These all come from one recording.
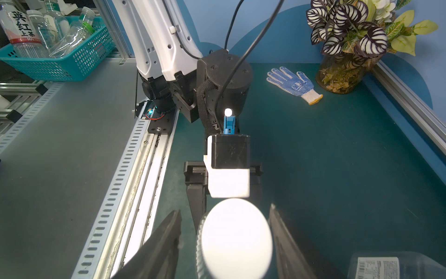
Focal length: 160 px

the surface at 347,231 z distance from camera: 0.342m
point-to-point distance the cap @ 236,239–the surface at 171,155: 0.399m
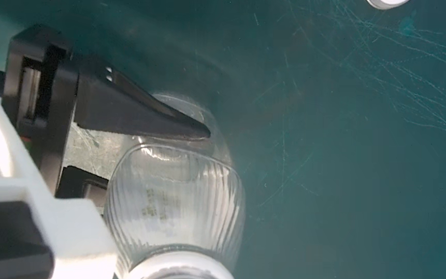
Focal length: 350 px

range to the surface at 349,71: 0.308m
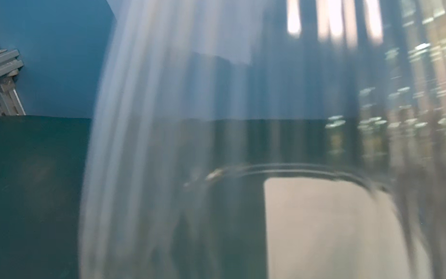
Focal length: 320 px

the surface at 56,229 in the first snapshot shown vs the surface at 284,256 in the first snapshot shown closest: the surface at 284,256 in the first snapshot shown
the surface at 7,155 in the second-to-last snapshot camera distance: 0.126m
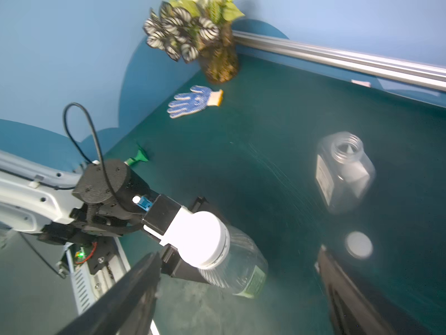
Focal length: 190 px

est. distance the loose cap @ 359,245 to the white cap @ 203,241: 0.313m
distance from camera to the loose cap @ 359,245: 0.318m
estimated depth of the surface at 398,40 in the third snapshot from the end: 0.308m
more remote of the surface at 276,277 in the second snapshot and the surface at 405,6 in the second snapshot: the surface at 276,277 in the second snapshot
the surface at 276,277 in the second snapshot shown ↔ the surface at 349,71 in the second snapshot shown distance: 0.193m
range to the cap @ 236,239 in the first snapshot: 0.079m
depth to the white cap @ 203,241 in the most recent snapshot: 0.151m
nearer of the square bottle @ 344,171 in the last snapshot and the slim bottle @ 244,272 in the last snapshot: the slim bottle
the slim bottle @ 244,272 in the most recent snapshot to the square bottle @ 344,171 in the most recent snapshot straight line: 0.190m
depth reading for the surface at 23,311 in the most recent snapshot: 0.512m
